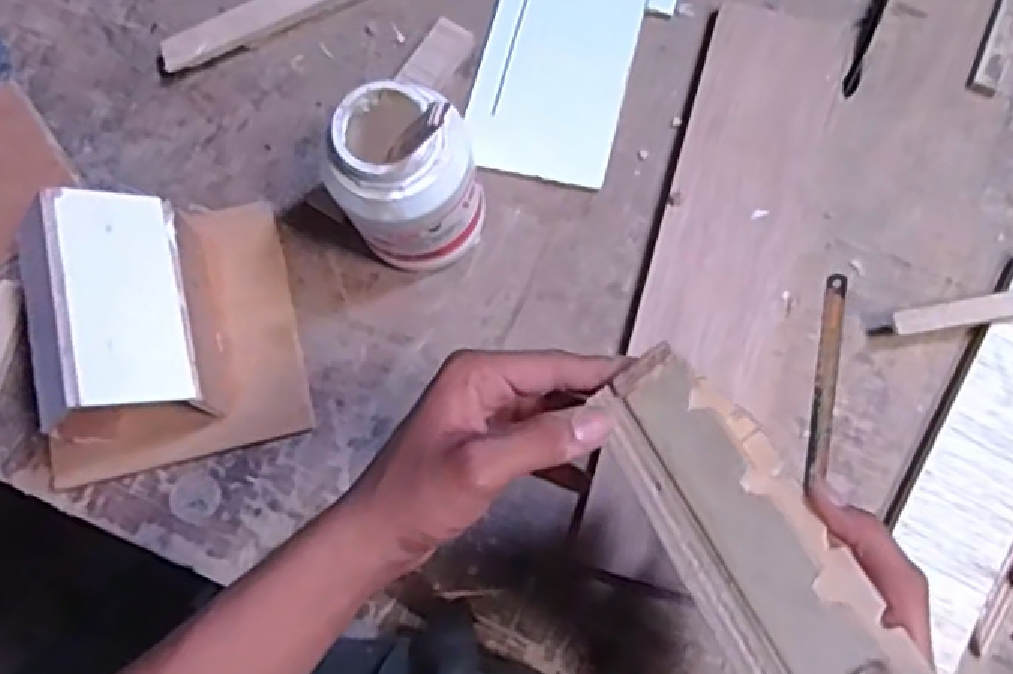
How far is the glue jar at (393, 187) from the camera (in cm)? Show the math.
Edges: (404, 83), (404, 270)
Physical size ≈ 12.9 cm
Size in the image = 270 − 83 = 187 px
Focal length ≈ 860 px
Distance from the camera = focal length × physical size / size in the image = 860 × 12.9 / 187 = 59.3 cm
